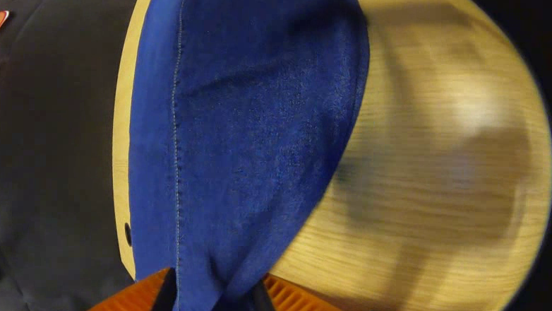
Query: Say which is nearer to the lens: point x=78, y=272 or point x=30, y=116.
[A] point x=30, y=116 [B] point x=78, y=272
Result: [A]
Query: distance point x=75, y=190 and point x=63, y=261
[A] 95.6 centimetres [B] 46.1 centimetres [C] 22.2 centimetres
Result: [C]
Query: How long would a straight line from point x=68, y=290 to point x=30, y=116 be?
[A] 52.7 centimetres [B] 92.9 centimetres
Result: [A]
Query: Let me check the distance from point x=91, y=234 to point x=78, y=272.
[A] 13.7 centimetres [B] 6.7 centimetres [C] 28.0 centimetres [D] 3.3 centimetres
Result: [A]
